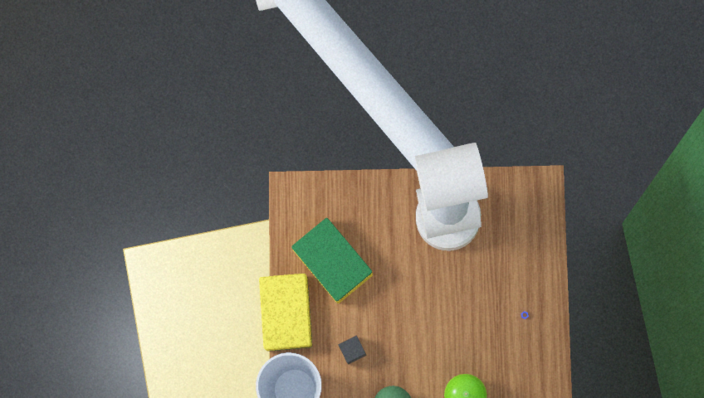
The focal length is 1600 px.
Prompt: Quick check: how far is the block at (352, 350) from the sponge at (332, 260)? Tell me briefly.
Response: approx 0.13 m

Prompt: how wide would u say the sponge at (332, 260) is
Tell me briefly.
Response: I'd put it at 0.07 m.

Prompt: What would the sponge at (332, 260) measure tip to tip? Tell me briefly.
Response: Estimated 0.11 m.

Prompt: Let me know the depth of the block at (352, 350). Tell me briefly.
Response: Depth: 2.28 m.

